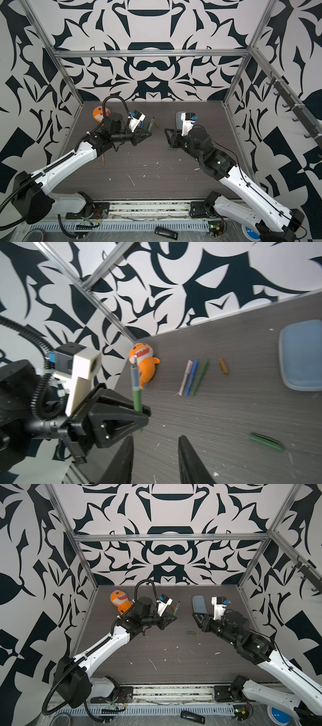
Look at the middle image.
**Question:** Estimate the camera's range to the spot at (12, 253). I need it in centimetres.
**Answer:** 53.2 cm

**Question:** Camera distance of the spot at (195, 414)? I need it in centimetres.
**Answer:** 43.1 cm

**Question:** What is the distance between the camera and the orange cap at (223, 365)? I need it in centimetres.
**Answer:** 45.4 cm

